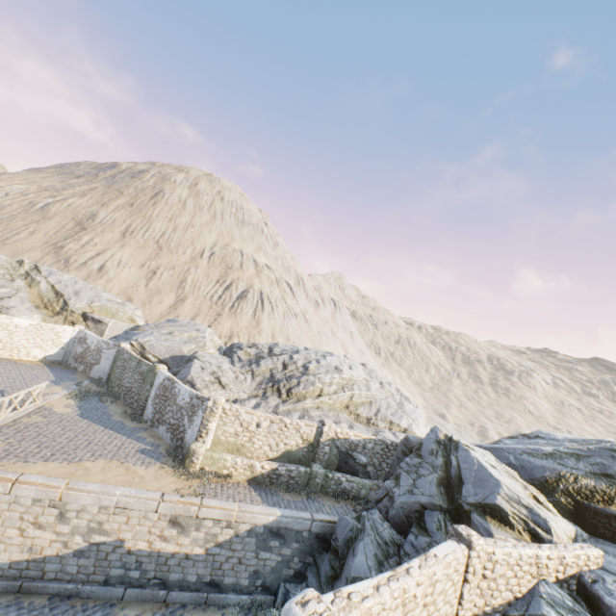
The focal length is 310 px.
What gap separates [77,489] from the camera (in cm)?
1058

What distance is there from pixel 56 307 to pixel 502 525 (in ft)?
112

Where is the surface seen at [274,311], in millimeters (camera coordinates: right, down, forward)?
(-6277, 637, 58219)

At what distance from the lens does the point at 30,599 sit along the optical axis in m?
9.89

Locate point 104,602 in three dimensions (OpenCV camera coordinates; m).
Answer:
(-6.91, 9.99, 10.46)

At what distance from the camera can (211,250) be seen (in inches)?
2640

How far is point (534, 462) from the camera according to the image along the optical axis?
14.1 m

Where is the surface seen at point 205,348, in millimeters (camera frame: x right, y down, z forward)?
(-8497, 3391, 25531)

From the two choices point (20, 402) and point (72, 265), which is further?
point (72, 265)

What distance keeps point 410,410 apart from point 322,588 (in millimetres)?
15656

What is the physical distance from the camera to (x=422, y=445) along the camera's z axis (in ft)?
47.7

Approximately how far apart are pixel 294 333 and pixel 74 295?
35479mm

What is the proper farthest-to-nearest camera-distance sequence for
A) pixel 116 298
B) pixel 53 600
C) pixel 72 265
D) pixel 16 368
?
pixel 72 265 > pixel 116 298 > pixel 16 368 > pixel 53 600

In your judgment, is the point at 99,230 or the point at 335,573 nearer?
the point at 335,573

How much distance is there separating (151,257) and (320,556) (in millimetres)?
56447

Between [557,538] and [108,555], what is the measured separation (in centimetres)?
1548

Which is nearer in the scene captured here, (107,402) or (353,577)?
(353,577)

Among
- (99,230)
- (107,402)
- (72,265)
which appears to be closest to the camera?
(107,402)

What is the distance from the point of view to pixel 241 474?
47.3ft

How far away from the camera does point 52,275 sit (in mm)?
29266

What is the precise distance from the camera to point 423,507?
38.1ft

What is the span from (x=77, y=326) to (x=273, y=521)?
22999 millimetres

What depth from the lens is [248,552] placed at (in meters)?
12.0
